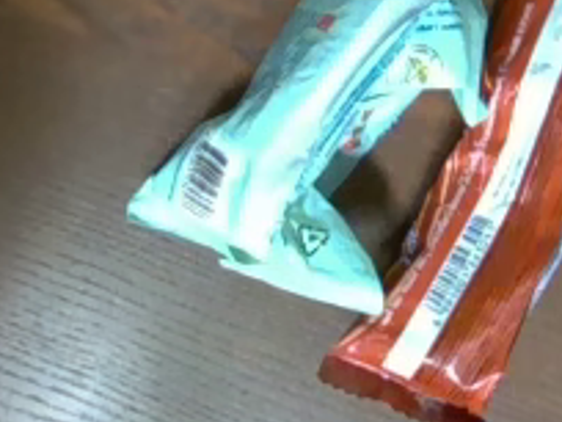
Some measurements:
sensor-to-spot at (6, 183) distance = 0.30 meters
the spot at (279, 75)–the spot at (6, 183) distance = 0.11 meters
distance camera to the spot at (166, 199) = 0.28 meters
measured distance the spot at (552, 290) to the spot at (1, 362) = 0.19 meters
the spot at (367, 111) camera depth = 0.28 meters
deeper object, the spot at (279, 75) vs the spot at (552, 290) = the spot at (552, 290)
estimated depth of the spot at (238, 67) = 0.29 meters
